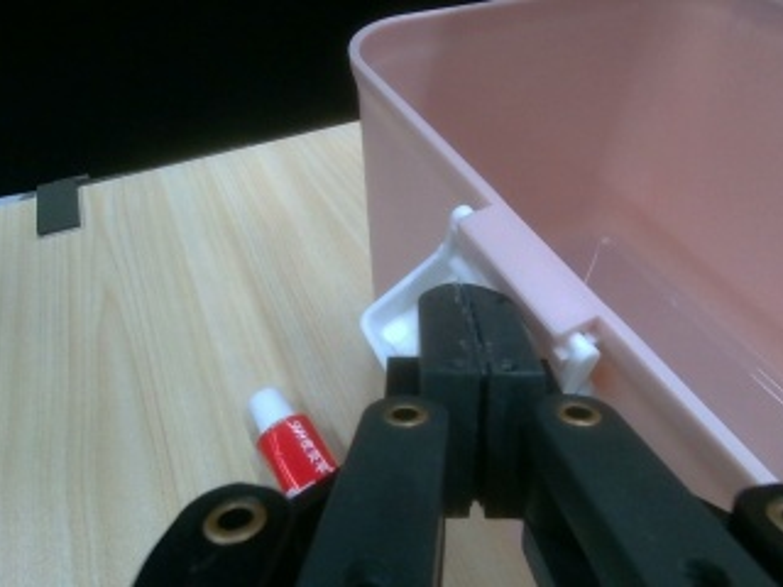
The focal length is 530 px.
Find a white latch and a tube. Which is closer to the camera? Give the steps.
White latch: pixel (392, 326), depth ≈ 9.9 cm
Tube: pixel (292, 446), depth ≈ 18.4 cm
Comparison: 9.9 < 18.4
Closer to the camera: white latch
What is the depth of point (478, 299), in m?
0.087
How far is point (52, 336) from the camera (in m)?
0.237
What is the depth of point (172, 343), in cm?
23.6
